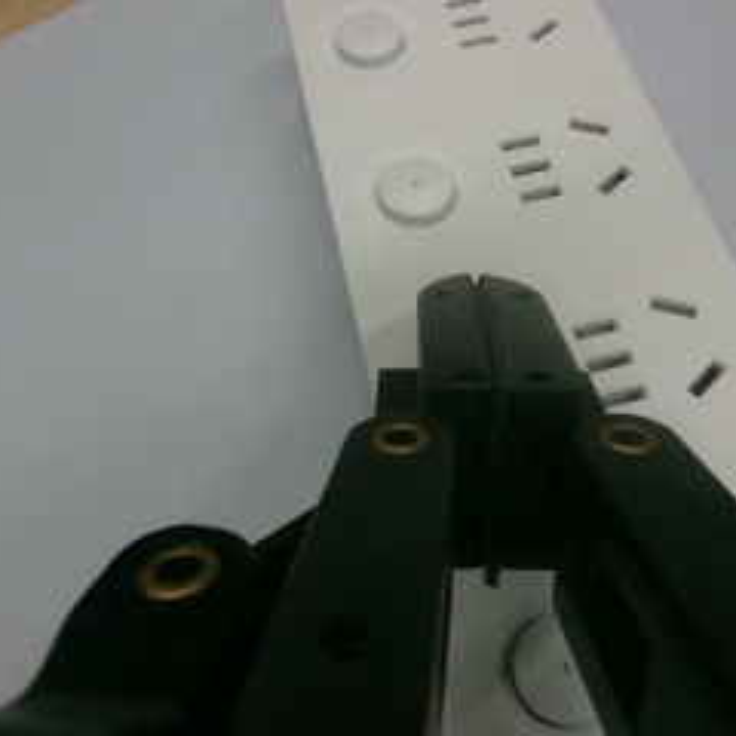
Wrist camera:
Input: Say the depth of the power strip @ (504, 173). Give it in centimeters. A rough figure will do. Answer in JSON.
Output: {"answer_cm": 13}
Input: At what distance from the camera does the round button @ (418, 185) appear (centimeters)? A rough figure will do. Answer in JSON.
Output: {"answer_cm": 12}
